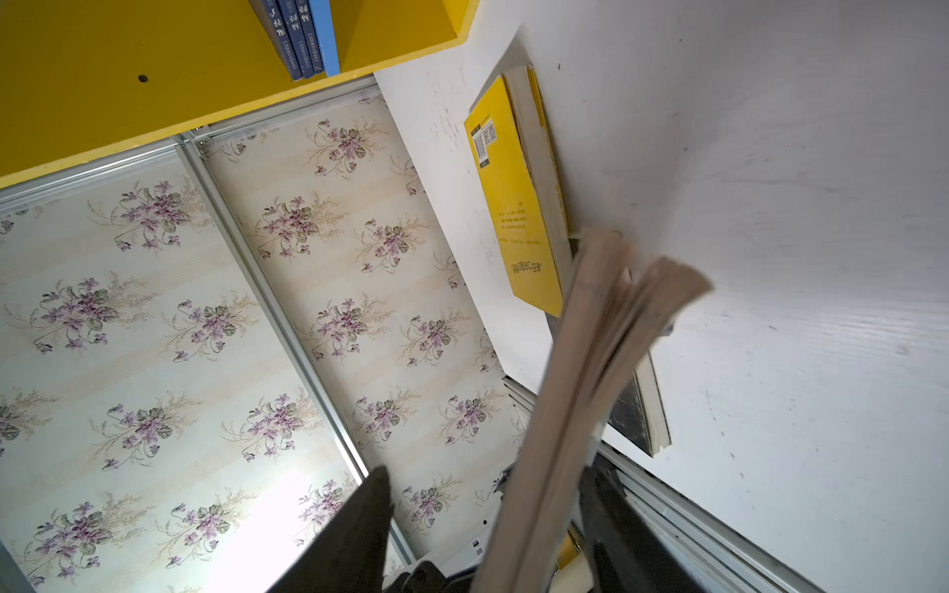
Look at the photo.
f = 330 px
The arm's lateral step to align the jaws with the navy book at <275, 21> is 14 centimeters left.
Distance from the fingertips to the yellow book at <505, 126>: 28 centimeters.
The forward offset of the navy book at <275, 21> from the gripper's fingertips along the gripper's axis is 22 centimeters.
